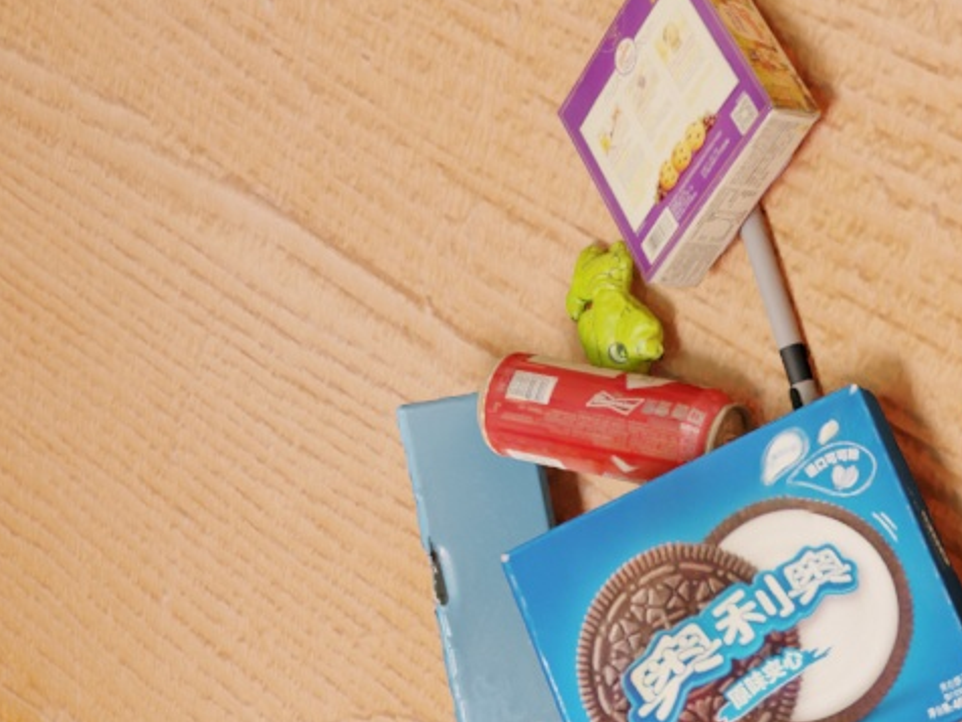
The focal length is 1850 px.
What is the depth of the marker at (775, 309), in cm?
109.4
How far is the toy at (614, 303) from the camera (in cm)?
118.0
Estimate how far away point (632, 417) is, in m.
1.11
